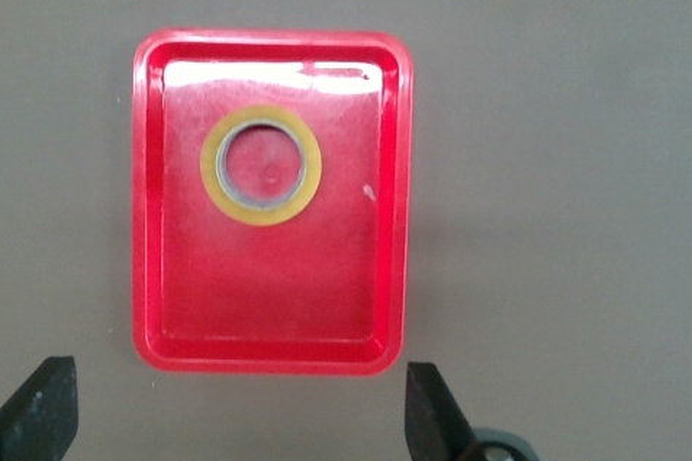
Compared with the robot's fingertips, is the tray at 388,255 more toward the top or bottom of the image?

Top.

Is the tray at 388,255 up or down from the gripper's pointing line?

Down.

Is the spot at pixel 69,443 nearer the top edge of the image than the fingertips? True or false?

False.

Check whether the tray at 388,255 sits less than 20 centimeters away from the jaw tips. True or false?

False.

